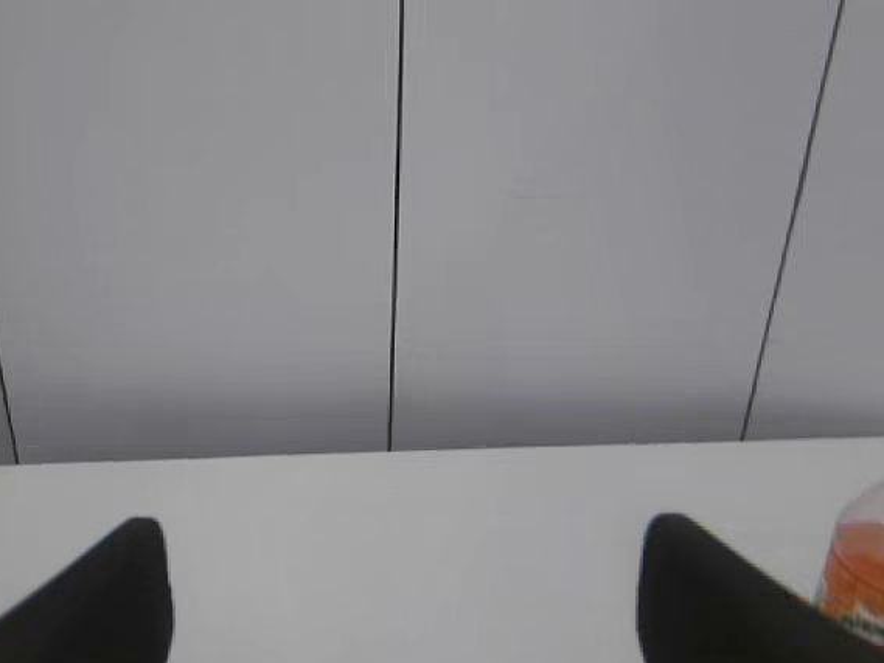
fingertip approach offset of the bottle near (856,567) = 0.153 m
the bottle near (856,567) side-to-side offset relative to the gripper = 0.180 m right
